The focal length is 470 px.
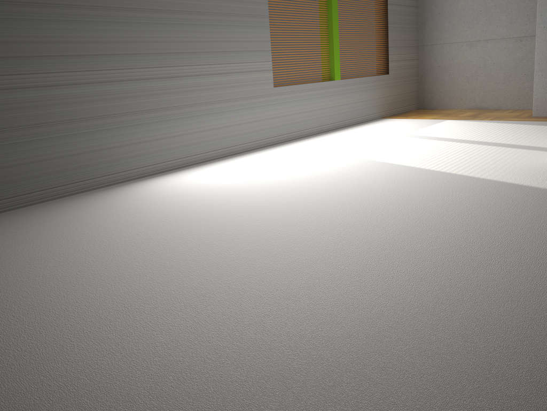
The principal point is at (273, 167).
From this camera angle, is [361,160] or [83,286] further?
[361,160]

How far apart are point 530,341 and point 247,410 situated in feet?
2.94

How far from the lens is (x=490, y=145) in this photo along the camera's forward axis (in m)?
4.64

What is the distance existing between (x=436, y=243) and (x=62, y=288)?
1.73 m

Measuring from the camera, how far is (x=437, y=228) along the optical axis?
8.14 feet

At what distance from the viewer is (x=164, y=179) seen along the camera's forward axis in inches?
163

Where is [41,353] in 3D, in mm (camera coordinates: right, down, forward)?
(-777, 623, 1585)

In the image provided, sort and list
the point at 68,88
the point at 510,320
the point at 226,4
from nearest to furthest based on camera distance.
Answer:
the point at 510,320
the point at 68,88
the point at 226,4

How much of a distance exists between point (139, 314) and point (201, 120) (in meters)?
3.09

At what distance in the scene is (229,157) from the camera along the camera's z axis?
196 inches

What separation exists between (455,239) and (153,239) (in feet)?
5.22

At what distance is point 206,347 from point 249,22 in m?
4.14

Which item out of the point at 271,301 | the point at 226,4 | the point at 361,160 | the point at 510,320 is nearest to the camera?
the point at 510,320

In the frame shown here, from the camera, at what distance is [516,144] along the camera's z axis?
460 cm

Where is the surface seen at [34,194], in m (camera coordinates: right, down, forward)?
(-1.80, 0.20, 3.55)

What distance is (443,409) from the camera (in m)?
1.21

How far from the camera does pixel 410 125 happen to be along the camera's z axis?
6410 millimetres

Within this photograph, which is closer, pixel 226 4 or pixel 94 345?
pixel 94 345

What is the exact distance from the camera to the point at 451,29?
779 cm

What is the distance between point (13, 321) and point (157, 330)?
61cm

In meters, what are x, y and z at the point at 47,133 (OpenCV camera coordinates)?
(-1.72, -0.26, 3.59)

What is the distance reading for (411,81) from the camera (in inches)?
320

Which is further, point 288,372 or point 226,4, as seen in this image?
point 226,4
